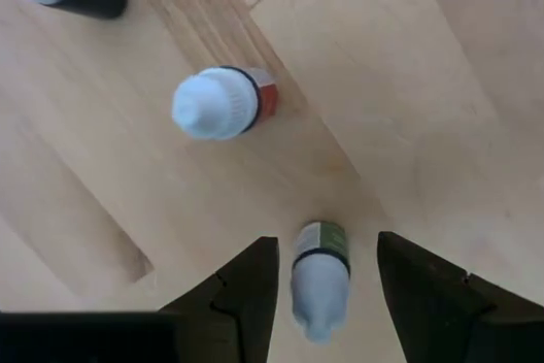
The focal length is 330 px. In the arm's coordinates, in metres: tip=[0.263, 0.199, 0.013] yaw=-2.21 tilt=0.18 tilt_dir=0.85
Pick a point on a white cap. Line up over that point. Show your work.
White cap: at (214, 103)
Spot straight below the gripper: (329, 243)
Offset right in the image ≈ -0.026 m
Offset up in the image ≈ 0.047 m
Image right, in the arm's axes = (cos(yaw), sin(yaw)) = (cos(-2.21), sin(-2.21)) = (-0.597, -0.803)
Image up, in the arm's axes = (-sin(yaw), cos(yaw)) = (0.803, -0.597)
Move = offset right · image right + offset up · image up = -0.026 · (-0.597, -0.803) + 0.047 · (0.803, -0.597) = (0.053, -0.007) m
Goal = tip + move = (0.263, 0.199) + (0.053, -0.007) = (0.316, 0.192) m
Length of the move = √(0.053² + (-0.007)²) = 0.053 m
Already lined up (within 0.02 m)? 0.053 ≥ 0.02, so no
